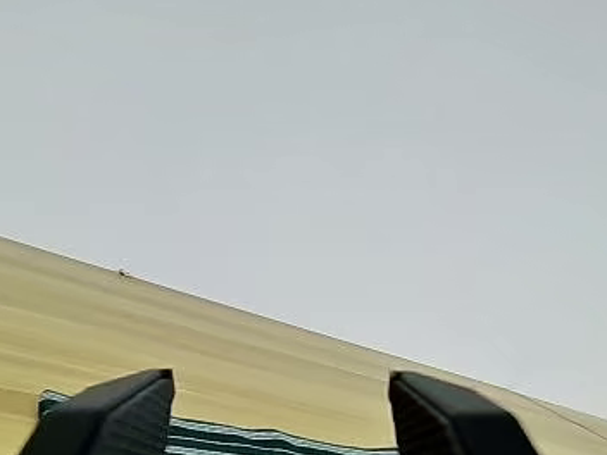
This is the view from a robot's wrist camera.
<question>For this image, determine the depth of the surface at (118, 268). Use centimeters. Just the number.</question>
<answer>76.8</answer>
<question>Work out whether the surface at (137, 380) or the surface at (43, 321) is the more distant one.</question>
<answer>surface at (43, 321)</answer>
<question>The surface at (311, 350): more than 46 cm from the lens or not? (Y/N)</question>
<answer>Y</answer>
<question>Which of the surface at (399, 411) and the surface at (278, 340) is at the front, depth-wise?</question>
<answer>surface at (399, 411)</answer>
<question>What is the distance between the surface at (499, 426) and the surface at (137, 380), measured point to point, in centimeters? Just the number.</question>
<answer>5.8</answer>
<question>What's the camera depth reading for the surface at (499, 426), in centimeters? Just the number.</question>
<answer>6.7</answer>
